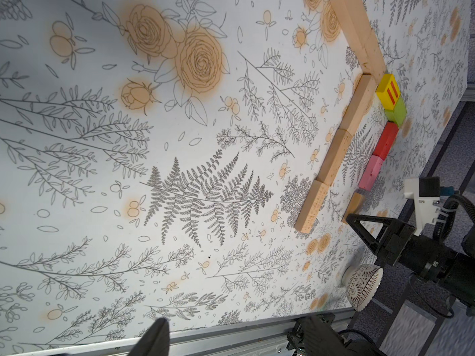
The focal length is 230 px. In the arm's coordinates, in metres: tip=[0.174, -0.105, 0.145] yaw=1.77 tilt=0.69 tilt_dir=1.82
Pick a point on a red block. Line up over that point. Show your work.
Red block: pixel (386, 140)
Spot straight below the gripper: (134, 210)
Error right in the image ≈ 0.437 m
Error up in the image ≈ 0.002 m
Image right, in the arm's axes = (cos(yaw), sin(yaw)) = (cos(1.77), sin(1.77)) = (-0.198, 0.980)
Image up, in the arm's axes = (-sin(yaw), cos(yaw)) = (-0.980, -0.198)
Move = error right × image right + error up × image up = 0.437 × (-0.198, 0.980) + 0.002 × (-0.980, -0.198) = (-0.088, 0.428) m
Goal = tip + move = (0.174, -0.105) + (-0.088, 0.428) = (0.086, 0.323) m
Distance to move = √((-0.088)² + 0.428²) = 0.437 m
Lined up to begin with (within 0.02 m)? 0.437 ≥ 0.02, so no
